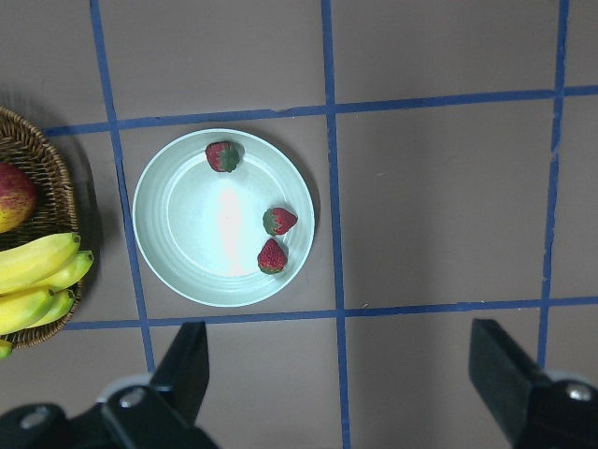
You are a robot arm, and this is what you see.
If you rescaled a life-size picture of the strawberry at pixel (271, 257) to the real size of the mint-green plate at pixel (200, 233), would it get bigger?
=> yes
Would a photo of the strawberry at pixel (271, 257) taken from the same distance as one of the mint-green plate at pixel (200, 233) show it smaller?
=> yes
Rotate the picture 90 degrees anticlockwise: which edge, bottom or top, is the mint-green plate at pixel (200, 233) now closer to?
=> bottom
